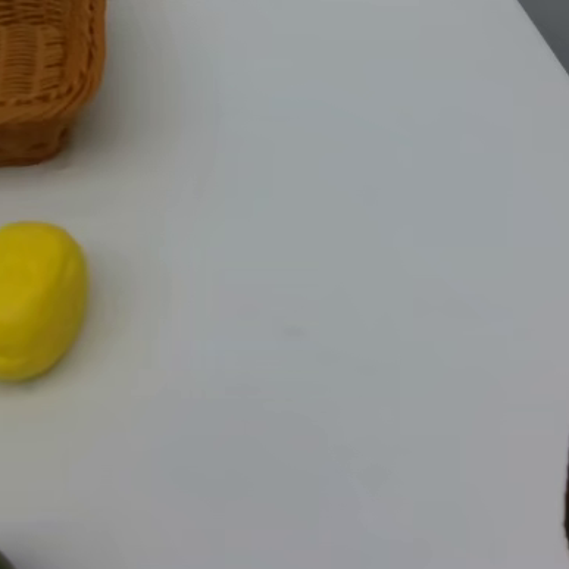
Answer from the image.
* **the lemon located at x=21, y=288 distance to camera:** 40.9 centimeters.
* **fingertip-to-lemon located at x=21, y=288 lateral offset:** Left 9.6 centimeters.
